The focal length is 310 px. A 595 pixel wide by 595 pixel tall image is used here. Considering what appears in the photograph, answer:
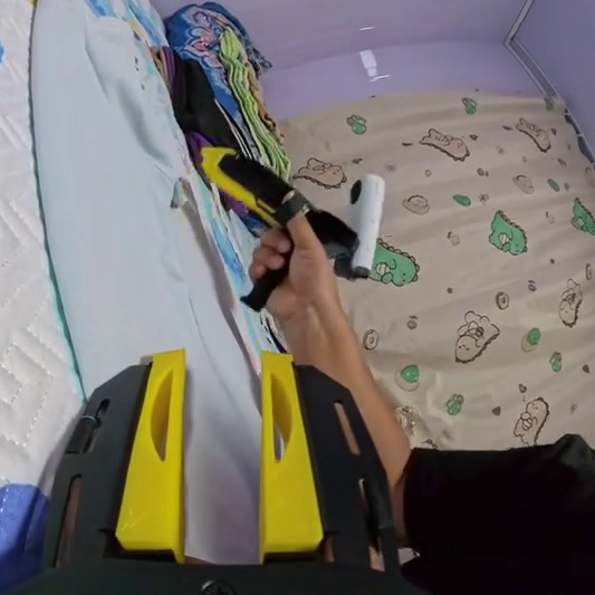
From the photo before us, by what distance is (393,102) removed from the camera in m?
1.69

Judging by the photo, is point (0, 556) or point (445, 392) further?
point (445, 392)

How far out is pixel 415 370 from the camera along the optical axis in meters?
1.56

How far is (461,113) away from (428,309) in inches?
48.68

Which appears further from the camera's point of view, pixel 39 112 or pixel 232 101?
pixel 232 101

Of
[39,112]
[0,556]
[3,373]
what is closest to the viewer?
[0,556]

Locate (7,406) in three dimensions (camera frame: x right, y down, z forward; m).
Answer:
(-0.117, 0.041, 0.085)

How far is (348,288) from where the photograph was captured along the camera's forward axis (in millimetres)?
1556

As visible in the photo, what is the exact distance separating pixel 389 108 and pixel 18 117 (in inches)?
77.59

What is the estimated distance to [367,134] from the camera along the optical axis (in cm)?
165.8

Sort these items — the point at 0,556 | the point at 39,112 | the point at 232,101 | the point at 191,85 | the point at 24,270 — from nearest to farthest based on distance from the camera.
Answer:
the point at 0,556, the point at 24,270, the point at 39,112, the point at 191,85, the point at 232,101

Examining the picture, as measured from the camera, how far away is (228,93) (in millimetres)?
1129

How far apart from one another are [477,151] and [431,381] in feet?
4.31

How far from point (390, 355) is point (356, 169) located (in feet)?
3.17

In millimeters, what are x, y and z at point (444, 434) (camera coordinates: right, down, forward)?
(818, 682, 1500)

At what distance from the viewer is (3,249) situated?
0.11 meters

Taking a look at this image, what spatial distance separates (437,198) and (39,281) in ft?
5.80

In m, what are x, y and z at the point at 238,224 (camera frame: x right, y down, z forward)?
(-0.211, -0.274, 1.150)

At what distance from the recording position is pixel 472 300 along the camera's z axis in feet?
5.05

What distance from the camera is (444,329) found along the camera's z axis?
154.3 cm

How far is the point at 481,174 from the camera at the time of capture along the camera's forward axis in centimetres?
159.4

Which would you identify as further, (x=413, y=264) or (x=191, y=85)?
(x=413, y=264)

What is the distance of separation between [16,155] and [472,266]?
1789mm
